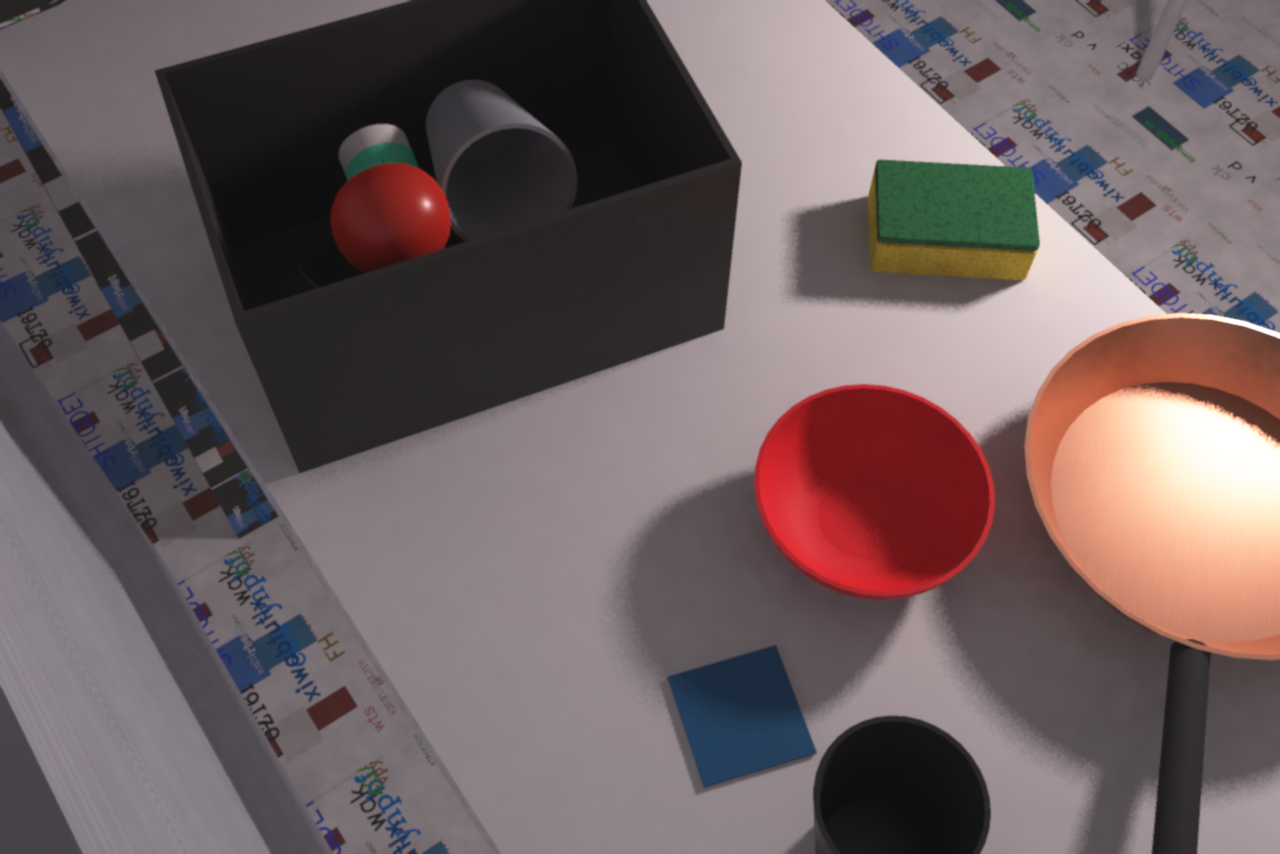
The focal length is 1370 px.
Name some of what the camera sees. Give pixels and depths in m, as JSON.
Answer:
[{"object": "tile", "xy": [740, 716], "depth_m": 0.800}, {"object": "cup", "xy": [496, 162], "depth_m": 0.927}]

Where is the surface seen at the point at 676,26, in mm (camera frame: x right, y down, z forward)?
(29, -319, 1092)

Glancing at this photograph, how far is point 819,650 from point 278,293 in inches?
17.46

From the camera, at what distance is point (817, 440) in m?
0.879

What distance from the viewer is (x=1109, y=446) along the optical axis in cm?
89.4

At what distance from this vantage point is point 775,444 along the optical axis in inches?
33.71

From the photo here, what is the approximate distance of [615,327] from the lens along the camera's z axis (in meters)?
0.888

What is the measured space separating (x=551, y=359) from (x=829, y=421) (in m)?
0.184

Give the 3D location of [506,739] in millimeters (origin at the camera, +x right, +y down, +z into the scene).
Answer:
(-77, 181, 795)

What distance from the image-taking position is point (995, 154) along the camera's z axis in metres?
2.194

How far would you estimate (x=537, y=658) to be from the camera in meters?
0.820

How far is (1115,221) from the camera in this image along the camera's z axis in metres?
2.127

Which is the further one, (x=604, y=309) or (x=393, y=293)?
(x=604, y=309)

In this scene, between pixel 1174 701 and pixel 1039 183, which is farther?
pixel 1039 183

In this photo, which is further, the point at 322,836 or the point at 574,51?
the point at 322,836

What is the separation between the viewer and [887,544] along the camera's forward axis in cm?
85.6

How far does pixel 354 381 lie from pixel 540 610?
0.586 feet

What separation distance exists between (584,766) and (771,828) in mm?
111
